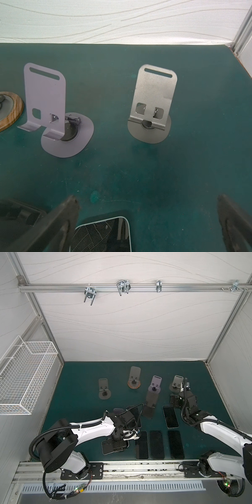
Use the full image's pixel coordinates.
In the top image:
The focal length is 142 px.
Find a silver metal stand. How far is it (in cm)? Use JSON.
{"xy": [152, 102], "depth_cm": 21.7}
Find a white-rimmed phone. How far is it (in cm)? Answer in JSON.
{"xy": [105, 235], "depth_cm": 18.2}
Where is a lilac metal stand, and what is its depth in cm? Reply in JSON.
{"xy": [48, 104], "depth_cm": 18.9}
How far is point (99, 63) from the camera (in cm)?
37.0
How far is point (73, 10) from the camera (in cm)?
36.9
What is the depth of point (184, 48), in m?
0.433
